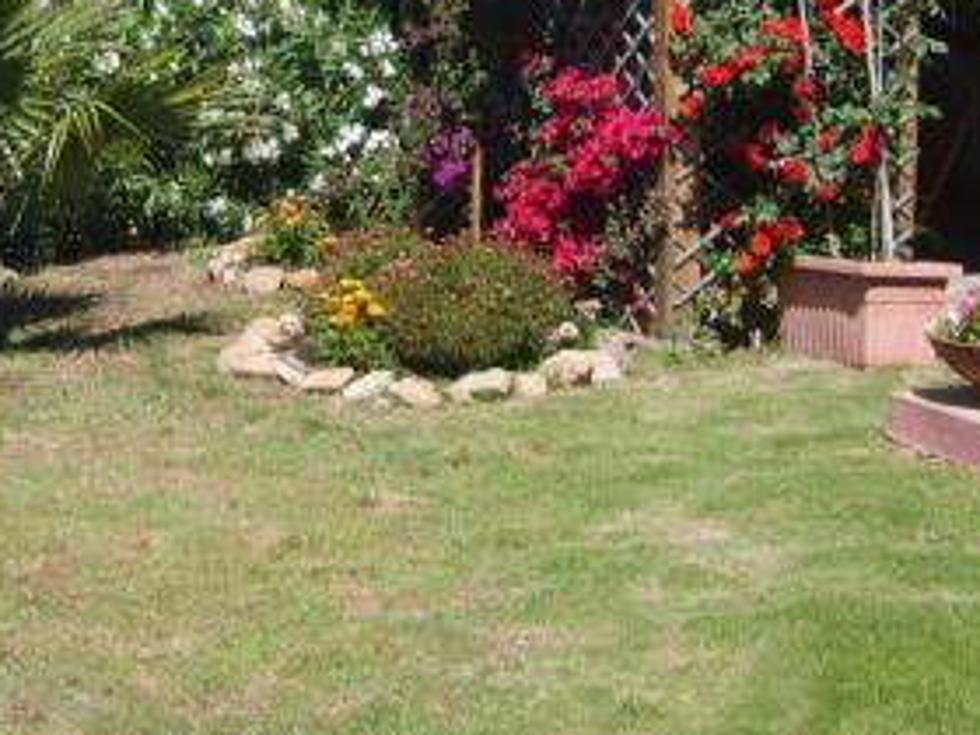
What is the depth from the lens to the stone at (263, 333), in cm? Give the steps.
Edges: (239, 332), (297, 332)
Physical size across the view ≈ 28.3 cm
Apparent size = 297 - 239 = 58 px
Focal length ≈ 1630 px
Depth = focal length × physical size / apparent size = 1630 × 28.3 / 58 = 795.3 cm
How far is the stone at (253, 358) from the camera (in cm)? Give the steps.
Edges: (217, 361), (288, 368)
Physical size across the view ≈ 32.8 cm
Apparent size = √((288 - 217)² + (368 - 361)²) = 71 px
Depth = focal length × physical size / apparent size = 1630 × 32.8 / 71 = 753.0 cm
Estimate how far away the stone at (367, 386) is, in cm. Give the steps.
Edges: (339, 394), (395, 378)
Physical size across the view ≈ 24.9 cm
Apparent size = √((395 - 339)² + (394 - 378)²) = 58 px
Depth = focal length × physical size / apparent size = 1630 × 24.9 / 58 = 699.8 cm
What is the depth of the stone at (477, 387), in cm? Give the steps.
Edges: (447, 388), (514, 381)
Physical size across the view ≈ 28.9 cm
Apparent size = √((514 - 447)² + (388 - 381)²) = 67 px
Depth = focal length × physical size / apparent size = 1630 × 28.9 / 67 = 703.1 cm
